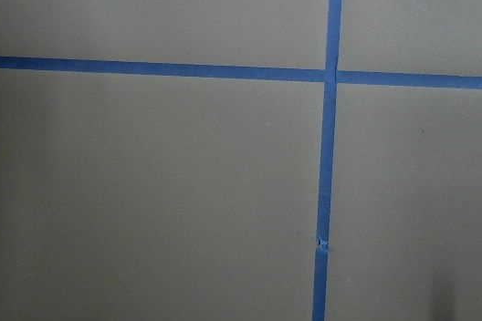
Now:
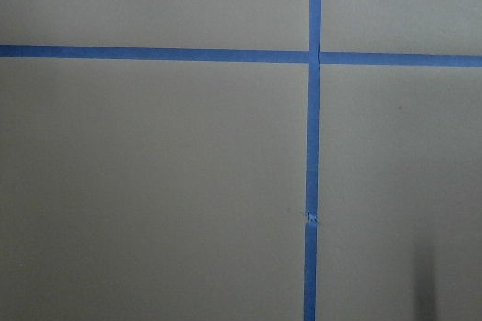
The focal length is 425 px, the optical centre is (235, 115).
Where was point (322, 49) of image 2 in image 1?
[340, 68]
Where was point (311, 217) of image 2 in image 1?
[322, 243]
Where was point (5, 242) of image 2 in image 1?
[16, 251]
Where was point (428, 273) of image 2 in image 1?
[447, 308]
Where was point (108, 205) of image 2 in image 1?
[115, 220]
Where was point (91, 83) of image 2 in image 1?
[102, 97]
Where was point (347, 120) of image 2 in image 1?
[364, 144]
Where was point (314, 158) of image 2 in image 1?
[327, 182]
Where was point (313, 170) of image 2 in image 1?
[326, 195]
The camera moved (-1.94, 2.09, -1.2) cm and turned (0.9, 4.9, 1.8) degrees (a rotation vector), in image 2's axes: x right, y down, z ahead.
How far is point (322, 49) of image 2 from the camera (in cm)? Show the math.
Match in image 1: (340, 68)
Lens distortion: small
Corrected for the turn = (340, 68) rotated by (-0.9, -4.9, -1.8) degrees = (301, 73)
Shift in y = 73 - 49 = 24 px
Pixels from centre = 73 - 115 = -42 px
Depth = (focal length × move down - pixels from centre × move ahead) / shift = (425 × 2.09 - (-42) × (-1.2)) / 24 = (888.25 - 50.4) / 24 = 837.85 / 24 = 34.9 cm
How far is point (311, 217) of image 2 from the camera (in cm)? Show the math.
Match in image 1: (322, 243)
Lens distortion: small
Corrected for the turn = (322, 243) rotated by (-0.9, -4.9, -1.8) degrees = (289, 246)
Shift in y = 246 - 217 = 29 px
Pixels from centre = 246 - 115 = 131 px
Depth = (focal length × move down - pixels from centre × move ahead) / shift = (425 × 2.09 - 131 × (-1.2)) / 29 = (888.25 - (-157.2)) / 29 = 1045.45 / 29 = 36.1 cm
